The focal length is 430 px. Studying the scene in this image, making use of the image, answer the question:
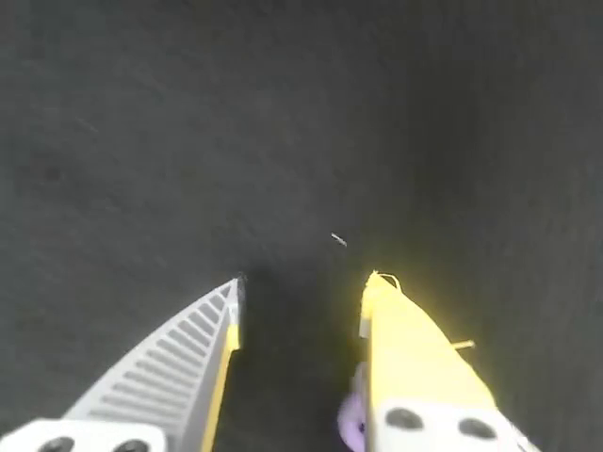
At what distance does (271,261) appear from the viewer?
139 mm

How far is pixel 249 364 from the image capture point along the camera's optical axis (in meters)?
0.138

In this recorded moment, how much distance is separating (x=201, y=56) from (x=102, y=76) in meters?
0.030

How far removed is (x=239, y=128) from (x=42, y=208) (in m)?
0.062

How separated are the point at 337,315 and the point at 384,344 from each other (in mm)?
47

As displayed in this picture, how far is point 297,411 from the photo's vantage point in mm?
142

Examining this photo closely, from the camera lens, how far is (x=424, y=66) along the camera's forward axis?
14.8 centimetres

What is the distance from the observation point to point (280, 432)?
14.1 centimetres

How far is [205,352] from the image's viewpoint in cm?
9.7

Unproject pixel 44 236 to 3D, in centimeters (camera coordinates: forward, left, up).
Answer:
(12.5, 7.2, -0.5)

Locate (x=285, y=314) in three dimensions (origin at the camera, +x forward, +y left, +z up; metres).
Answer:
(0.140, 0.002, -0.031)

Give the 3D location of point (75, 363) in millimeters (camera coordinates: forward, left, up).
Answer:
(128, 64, -43)

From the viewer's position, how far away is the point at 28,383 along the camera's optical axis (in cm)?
12.5

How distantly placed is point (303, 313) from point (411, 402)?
0.065 m

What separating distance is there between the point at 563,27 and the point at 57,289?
195 mm

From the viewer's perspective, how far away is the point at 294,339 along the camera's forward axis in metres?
0.141

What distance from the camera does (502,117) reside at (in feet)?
0.505
